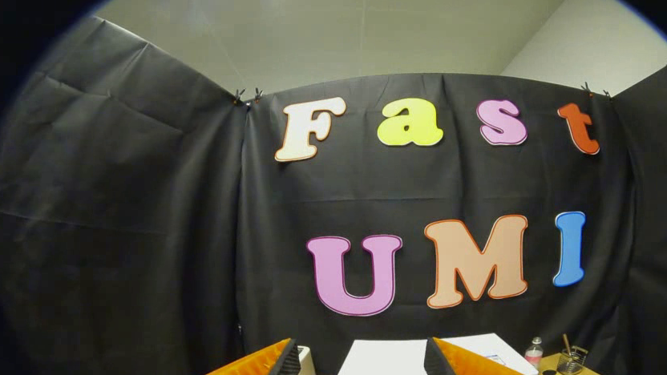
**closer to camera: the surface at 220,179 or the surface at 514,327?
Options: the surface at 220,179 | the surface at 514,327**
the surface at 514,327

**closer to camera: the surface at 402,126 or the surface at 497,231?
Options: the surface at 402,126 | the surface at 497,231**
the surface at 497,231

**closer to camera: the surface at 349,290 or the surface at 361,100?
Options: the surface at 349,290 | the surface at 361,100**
the surface at 349,290

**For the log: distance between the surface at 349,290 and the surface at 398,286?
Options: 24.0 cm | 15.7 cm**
15.7 cm

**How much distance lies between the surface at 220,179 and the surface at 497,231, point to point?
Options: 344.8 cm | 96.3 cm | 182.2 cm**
96.3 cm

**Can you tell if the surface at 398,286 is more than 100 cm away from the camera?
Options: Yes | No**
No

